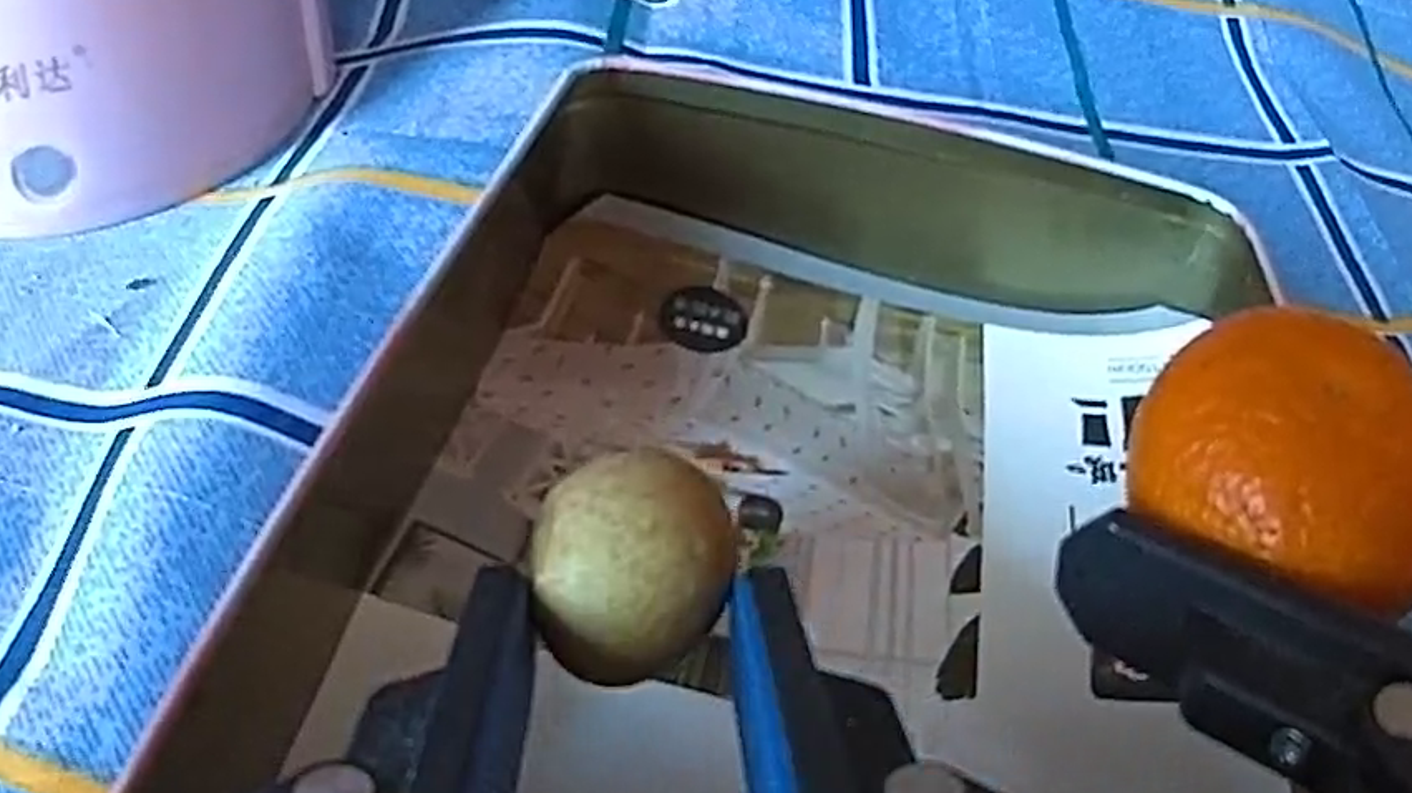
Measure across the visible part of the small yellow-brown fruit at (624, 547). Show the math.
True size ≈ 2.5 cm
Edges: (584, 467), (678, 655)
Apparent size = √((678 - 584)² + (655 - 467)²) = 210 px
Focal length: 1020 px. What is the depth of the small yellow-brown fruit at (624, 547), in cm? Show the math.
Distance = focal length × true size / apparent size = 1020 × 2.5 / 210 = 12.1 cm
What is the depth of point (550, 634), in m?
0.115
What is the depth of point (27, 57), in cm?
19.9
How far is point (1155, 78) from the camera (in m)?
0.310
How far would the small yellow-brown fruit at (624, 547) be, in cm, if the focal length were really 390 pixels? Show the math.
Distance = focal length × true size / apparent size = 390 × 2.5 / 210 = 4.6 cm
